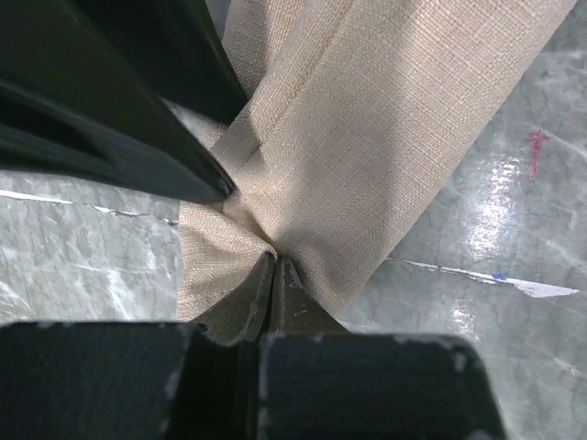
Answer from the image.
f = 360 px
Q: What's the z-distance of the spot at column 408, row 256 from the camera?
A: 14.2 centimetres
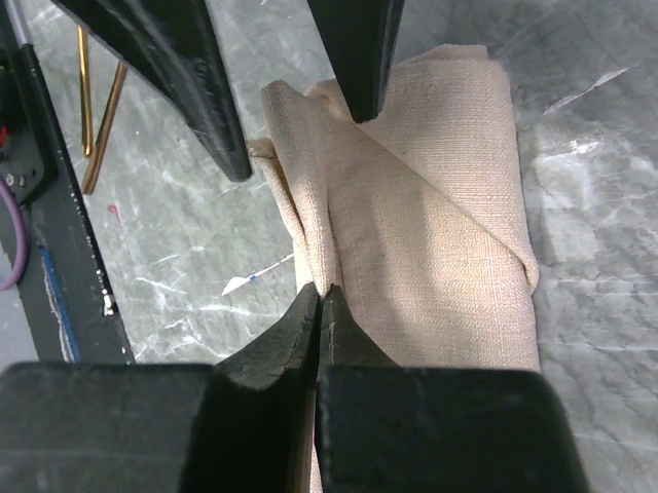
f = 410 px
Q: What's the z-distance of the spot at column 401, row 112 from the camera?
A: 14.2 centimetres
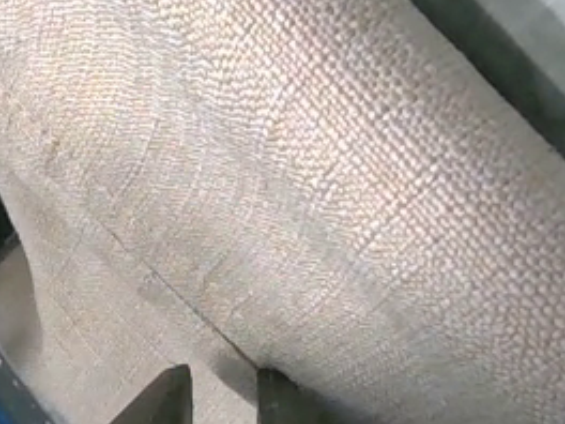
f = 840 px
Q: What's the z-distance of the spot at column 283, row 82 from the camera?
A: 9.3 centimetres
